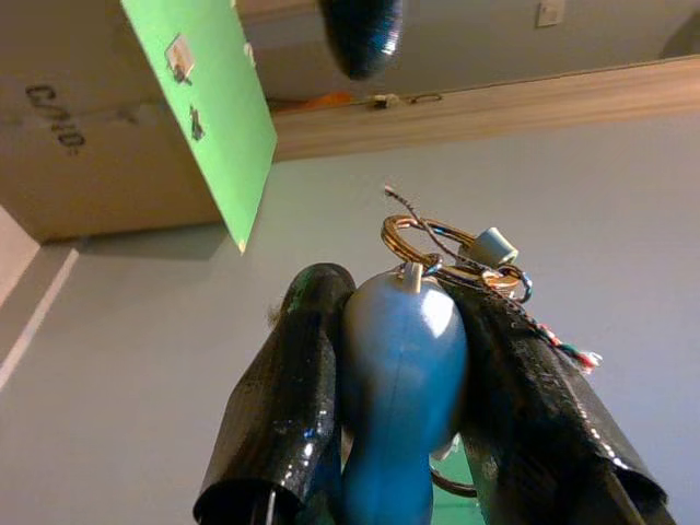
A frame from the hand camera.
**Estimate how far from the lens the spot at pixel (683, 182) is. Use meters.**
0.808 m

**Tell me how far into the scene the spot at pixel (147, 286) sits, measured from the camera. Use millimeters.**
837 mm

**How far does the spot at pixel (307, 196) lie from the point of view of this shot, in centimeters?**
95.0 cm

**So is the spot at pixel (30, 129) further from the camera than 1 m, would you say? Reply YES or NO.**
NO

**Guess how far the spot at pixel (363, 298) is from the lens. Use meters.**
0.076 m

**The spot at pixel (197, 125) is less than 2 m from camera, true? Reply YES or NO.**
YES

